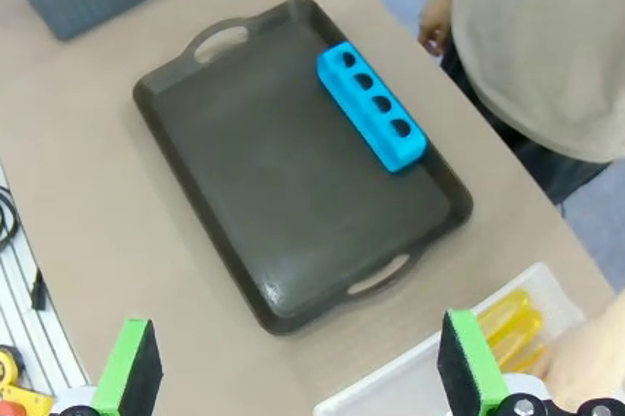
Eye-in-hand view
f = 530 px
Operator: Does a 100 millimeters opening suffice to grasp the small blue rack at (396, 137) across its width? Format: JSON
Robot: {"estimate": true}
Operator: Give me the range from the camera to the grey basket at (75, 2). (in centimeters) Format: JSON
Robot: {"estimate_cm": 69.9}
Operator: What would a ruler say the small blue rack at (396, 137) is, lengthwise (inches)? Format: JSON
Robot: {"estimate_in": 6.9}
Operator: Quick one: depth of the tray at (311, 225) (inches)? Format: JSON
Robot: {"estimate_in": 24.5}
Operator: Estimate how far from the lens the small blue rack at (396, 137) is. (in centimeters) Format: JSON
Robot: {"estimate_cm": 59.7}
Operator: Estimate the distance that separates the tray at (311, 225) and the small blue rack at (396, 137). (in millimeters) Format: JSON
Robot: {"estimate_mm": 142}
